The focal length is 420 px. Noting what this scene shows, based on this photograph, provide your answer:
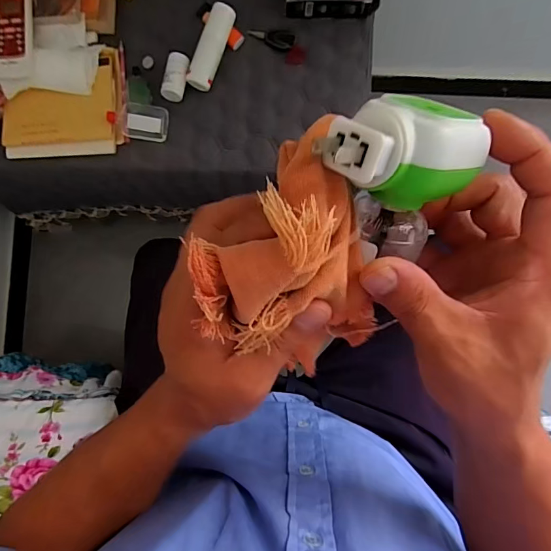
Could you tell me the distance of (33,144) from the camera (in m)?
0.64

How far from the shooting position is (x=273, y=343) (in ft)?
0.72

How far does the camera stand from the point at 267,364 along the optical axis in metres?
0.22

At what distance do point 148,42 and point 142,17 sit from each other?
0.04 m

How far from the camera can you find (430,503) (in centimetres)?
38.2

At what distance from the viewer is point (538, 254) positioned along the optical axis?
0.663 feet

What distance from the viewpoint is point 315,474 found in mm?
318

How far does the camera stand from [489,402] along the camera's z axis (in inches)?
8.31

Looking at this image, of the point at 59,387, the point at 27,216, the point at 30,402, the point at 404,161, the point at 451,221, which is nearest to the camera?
the point at 404,161

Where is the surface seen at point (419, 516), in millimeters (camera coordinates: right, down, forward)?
(116, 196, 331)

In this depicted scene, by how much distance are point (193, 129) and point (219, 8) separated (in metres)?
0.17

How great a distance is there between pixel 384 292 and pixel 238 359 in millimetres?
83

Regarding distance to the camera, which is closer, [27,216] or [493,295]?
[493,295]

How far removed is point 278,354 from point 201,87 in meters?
0.56

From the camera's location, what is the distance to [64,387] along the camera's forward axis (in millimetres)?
675

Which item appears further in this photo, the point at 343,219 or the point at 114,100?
the point at 114,100

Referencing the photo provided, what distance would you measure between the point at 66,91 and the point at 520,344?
688 mm

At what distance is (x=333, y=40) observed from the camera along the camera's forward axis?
0.67 metres

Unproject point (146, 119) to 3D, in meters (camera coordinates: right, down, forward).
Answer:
(-0.203, -0.238, 0.652)

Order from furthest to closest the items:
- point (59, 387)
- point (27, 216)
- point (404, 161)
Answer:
point (27, 216) → point (59, 387) → point (404, 161)

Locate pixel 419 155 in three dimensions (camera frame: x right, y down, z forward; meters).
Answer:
(0.058, -0.048, 0.181)

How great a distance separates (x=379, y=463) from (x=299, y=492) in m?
0.13

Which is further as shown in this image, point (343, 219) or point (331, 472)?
point (331, 472)
